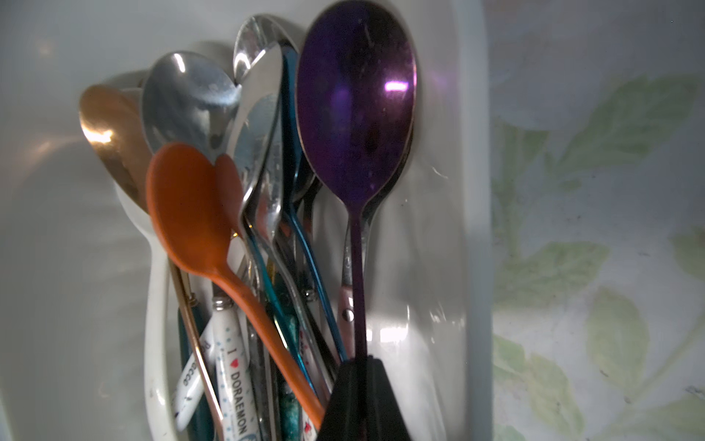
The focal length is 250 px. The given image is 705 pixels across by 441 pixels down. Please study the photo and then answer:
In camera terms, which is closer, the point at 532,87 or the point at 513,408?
the point at 532,87

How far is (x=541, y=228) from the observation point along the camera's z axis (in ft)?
0.385

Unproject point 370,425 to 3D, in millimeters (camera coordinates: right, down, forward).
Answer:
(5, 49, 65)

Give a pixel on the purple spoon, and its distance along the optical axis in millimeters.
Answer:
[356,110], 93 millimeters

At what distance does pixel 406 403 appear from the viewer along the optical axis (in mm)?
138

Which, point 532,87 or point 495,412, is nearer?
point 532,87

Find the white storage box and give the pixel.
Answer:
[473, 191]

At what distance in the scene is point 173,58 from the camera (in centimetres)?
10.4

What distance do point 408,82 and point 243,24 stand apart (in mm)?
76

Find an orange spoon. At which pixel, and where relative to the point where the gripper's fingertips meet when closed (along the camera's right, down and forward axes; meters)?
(191, 206), offset (-0.062, -0.057, -0.001)

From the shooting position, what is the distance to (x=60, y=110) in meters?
0.127

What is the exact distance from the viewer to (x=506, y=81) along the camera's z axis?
11.1 cm

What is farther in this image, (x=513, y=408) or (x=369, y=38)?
(x=513, y=408)

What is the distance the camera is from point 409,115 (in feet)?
0.303

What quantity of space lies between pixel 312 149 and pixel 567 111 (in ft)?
0.373

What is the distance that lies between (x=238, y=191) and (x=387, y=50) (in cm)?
7.8

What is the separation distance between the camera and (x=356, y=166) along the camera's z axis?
3.79 inches

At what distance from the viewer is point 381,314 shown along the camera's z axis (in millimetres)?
134

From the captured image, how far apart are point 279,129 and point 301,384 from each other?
101 mm

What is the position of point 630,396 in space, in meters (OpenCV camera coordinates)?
(0.138, 0.079, 0.122)
